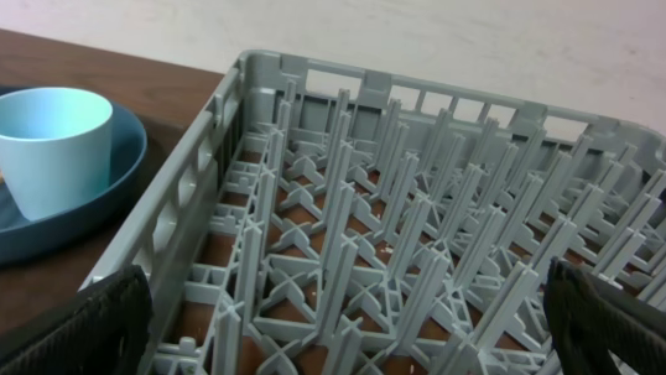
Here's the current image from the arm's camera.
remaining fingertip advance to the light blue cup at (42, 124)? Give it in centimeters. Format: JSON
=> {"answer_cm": 20.0}
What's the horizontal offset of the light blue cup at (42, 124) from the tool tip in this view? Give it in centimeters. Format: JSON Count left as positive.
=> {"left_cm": 21.8}
